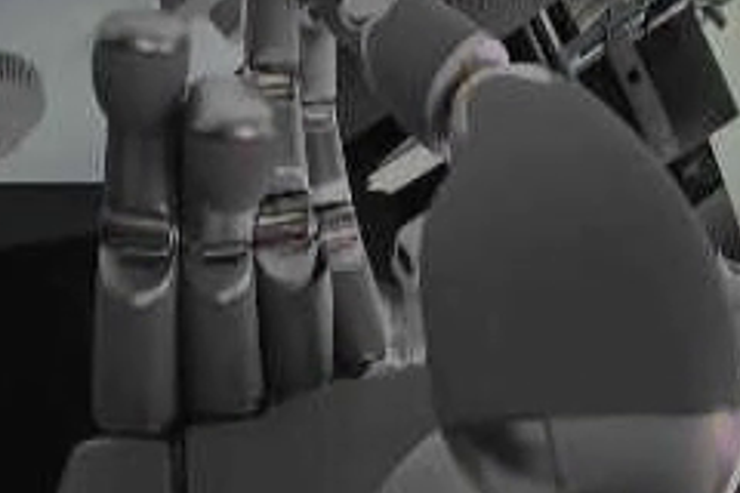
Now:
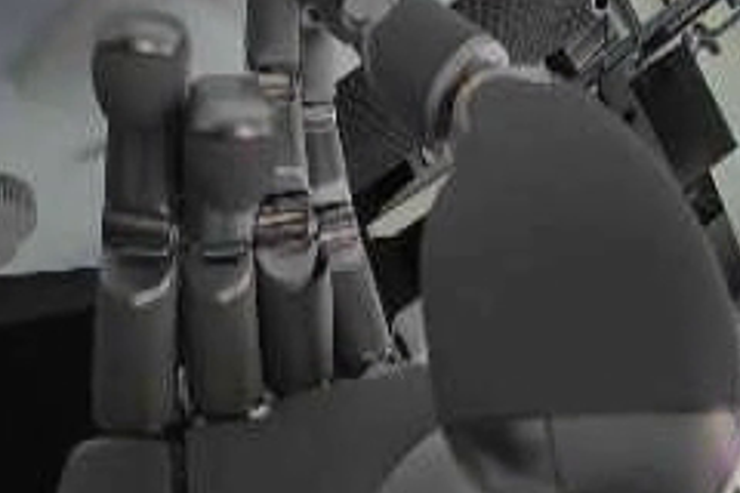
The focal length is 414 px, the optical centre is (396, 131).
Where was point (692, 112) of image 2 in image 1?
[695, 77]
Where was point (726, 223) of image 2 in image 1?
[725, 198]
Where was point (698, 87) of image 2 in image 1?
[702, 52]
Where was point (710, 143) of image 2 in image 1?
[712, 109]
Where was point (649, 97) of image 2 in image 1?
[652, 58]
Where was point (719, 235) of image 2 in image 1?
[718, 212]
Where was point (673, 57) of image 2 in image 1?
[678, 20]
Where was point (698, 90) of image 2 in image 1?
[702, 55]
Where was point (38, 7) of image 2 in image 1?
out of view
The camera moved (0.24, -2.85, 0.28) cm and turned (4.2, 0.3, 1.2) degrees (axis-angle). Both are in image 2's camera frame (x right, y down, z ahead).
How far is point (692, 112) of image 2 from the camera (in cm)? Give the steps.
Same point in image 1: (695, 77)
Lens distortion: too large to triangulate
Depth by eye: about 109.2 cm
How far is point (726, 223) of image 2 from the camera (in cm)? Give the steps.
Same point in image 1: (725, 198)
Lens distortion: too large to triangulate
Depth by eye: about 322.2 cm
